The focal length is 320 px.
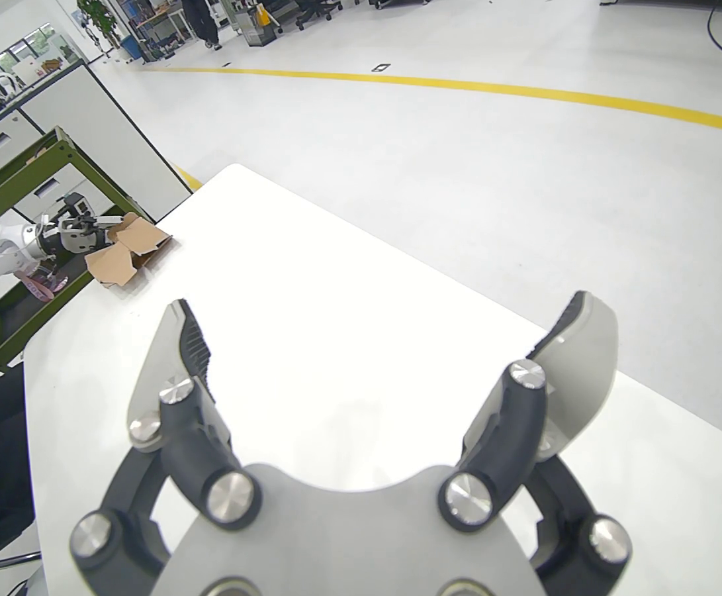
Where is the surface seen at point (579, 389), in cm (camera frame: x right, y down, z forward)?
(5.1, 2.1, 7.2)

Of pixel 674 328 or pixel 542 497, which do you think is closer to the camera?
pixel 542 497

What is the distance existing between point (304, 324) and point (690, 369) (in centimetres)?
97.1

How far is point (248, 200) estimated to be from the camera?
0.600 metres

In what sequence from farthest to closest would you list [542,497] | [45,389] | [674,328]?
[674,328], [45,389], [542,497]

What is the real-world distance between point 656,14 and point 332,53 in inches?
94.40

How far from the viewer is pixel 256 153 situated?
1997 millimetres

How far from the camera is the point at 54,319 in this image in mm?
600

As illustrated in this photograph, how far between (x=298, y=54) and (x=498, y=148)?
7.932 ft

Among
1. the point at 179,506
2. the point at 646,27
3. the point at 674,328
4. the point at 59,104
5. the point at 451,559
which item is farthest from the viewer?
the point at 646,27

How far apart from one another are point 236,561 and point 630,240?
4.263 ft

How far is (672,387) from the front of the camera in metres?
0.728

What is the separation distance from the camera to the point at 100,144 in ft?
4.220

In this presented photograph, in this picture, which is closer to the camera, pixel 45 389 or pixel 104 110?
pixel 45 389

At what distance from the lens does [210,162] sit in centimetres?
204.9

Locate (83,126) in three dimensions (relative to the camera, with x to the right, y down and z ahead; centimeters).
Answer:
(-117.6, -72.1, 122.6)

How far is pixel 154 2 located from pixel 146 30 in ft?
0.928

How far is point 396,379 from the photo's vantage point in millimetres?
341

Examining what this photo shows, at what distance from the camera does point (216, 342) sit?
0.449 metres

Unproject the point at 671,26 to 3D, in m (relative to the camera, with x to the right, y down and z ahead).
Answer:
(1.876, -1.623, 1.533)

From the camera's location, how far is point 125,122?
4.303 ft

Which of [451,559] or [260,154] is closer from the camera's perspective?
[451,559]

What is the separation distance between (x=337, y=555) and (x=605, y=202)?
55.14 inches
